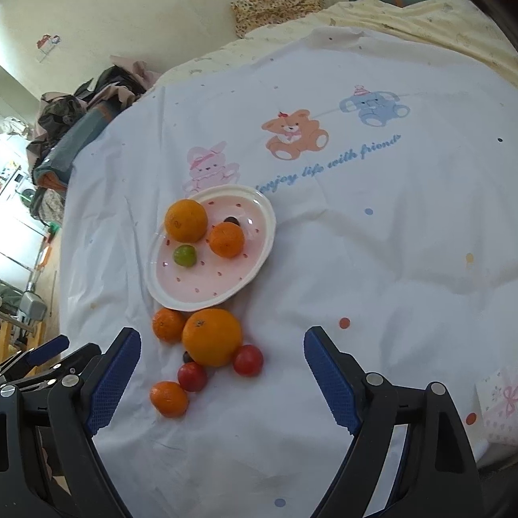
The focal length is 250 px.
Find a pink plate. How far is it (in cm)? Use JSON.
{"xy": [199, 286], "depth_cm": 31.7}
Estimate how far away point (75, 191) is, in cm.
50.6
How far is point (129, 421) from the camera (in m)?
0.248
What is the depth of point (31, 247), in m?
2.073
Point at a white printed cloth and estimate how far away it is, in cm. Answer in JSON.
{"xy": [399, 162], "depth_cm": 23.5}
